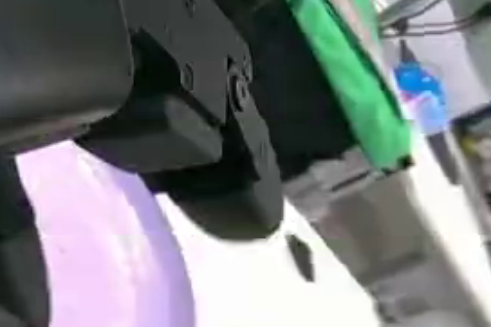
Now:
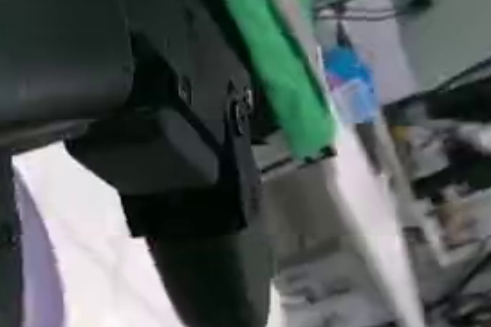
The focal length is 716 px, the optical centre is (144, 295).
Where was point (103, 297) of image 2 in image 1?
[215, 291]
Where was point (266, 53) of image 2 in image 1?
[339, 69]
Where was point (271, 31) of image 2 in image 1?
[344, 49]
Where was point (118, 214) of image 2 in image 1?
hidden
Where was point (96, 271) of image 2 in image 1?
[207, 269]
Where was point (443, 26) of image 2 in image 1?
out of view
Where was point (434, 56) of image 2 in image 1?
out of view
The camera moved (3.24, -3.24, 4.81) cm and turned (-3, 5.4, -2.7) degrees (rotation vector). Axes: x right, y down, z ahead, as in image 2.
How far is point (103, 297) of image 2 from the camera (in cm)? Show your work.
In image 1: (215, 291)
Lens distortion: small
Without the rotation = (215, 291) rotated by (3, -5.4, 2.7) degrees = (148, 255)
Shift in x = 148 - 103 = 45 px
Pixels from centre = 148 - 144 = 4 px
Depth = (focal length × move right - pixels from centre × move ahead) / shift = (716 × 3.24 - 4 × 4.81) / 45 = (2319.84 - 19.24) / 45 = 2300.6 / 45 = 51.1 cm
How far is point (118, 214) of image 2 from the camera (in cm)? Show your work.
In image 1: hidden, so can't triangulate
Depth by eye ≈ 58.7 cm
